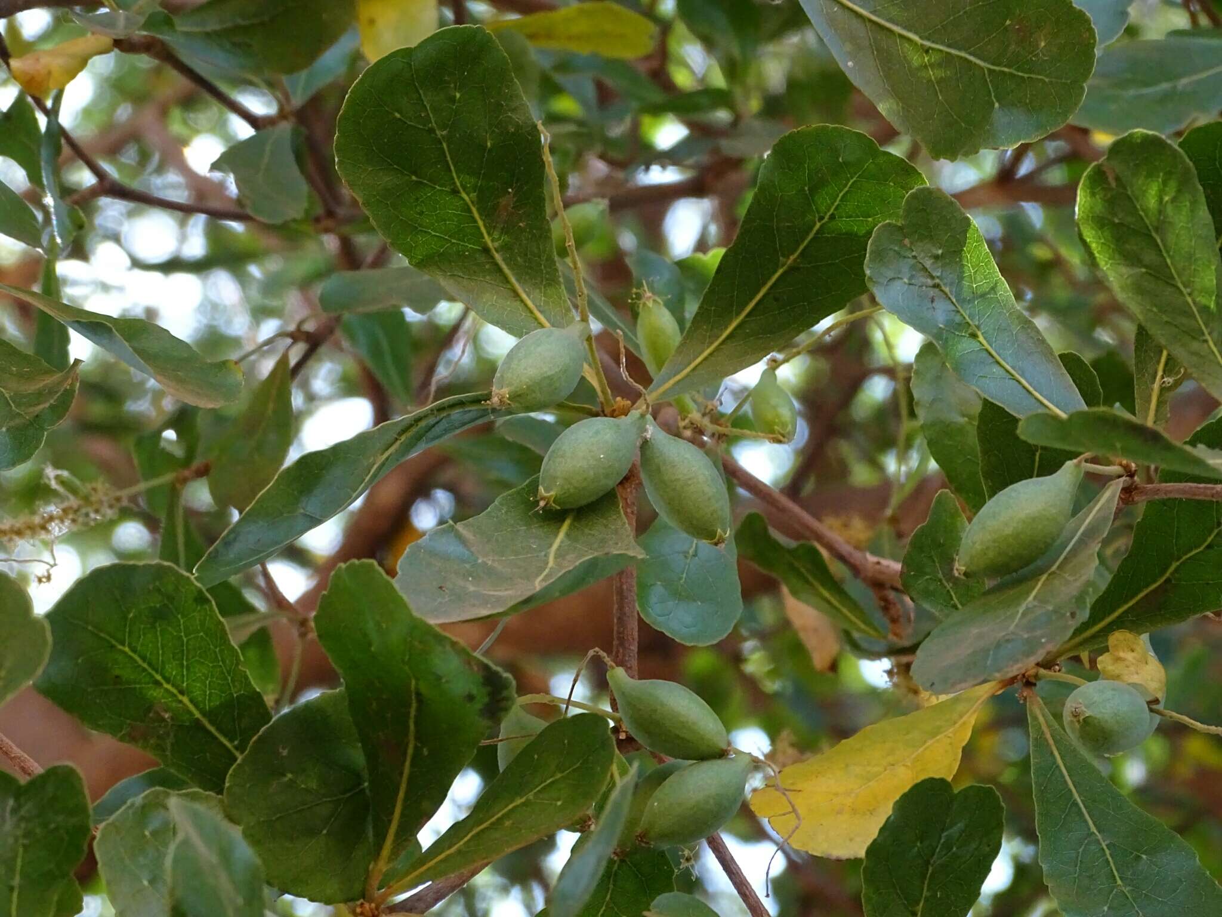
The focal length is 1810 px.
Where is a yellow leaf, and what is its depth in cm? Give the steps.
Pixel: (869, 775)
Endpoints: (778, 831), (999, 690)
Span in pixels = √((999 - 778)² + (831 - 690)²) = 262 px
Actual span ≈ 5.4 cm
Distance = focal length · actual span / span in pixels = 1810 · 5.4 / 262 = 37.3 cm
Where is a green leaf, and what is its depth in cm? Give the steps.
Pixel: (404, 699)
Endpoints: (370, 560), (431, 814)
Span in pixels = √((431 - 370)² + (814 - 560)²) = 261 px
Actual span ≈ 4.3 cm
Distance = focal length · actual span / span in pixels = 1810 · 4.3 / 261 = 29.8 cm
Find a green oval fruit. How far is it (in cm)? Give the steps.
Pixel: (1020, 523)
Endpoints: (963, 570), (1080, 471)
Span in pixels = √((1080 - 963)² + (570 - 471)²) = 153 px
Actual span ≈ 2.7 cm
Distance = focal length · actual span / span in pixels = 1810 · 2.7 / 153 = 31.9 cm
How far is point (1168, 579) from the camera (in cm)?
34.9
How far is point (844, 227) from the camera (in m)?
0.340
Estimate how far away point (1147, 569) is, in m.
0.350
